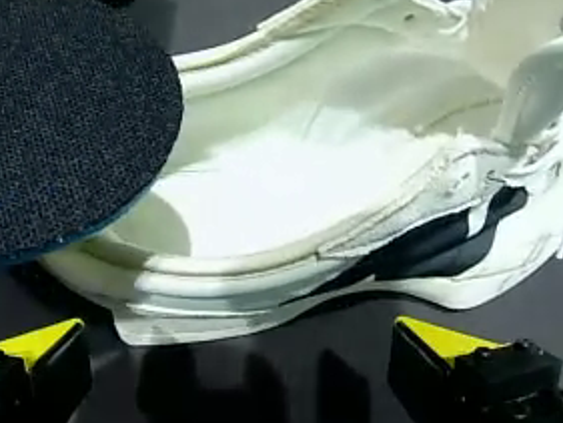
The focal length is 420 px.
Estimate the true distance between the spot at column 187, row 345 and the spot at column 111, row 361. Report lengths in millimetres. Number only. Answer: 36
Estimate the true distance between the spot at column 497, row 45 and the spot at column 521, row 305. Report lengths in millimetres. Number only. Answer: 136
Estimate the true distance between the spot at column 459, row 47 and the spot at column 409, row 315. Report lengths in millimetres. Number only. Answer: 119
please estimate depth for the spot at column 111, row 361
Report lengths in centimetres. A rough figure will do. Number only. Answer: 17
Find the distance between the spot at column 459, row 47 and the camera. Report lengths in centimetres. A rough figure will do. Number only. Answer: 13
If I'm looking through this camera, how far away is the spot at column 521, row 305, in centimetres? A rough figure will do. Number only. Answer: 19
